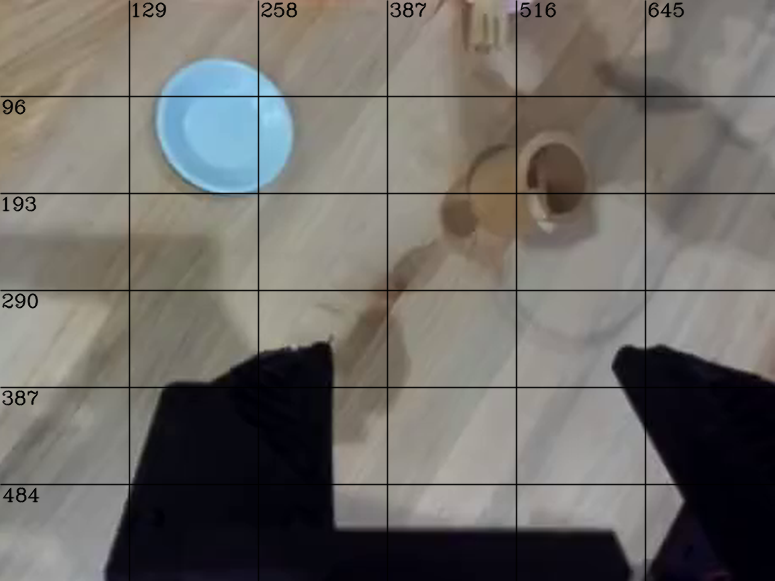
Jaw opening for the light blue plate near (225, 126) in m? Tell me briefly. About 0.08 m, judging by the image.
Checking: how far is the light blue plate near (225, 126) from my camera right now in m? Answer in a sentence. The depth is 0.37 m.
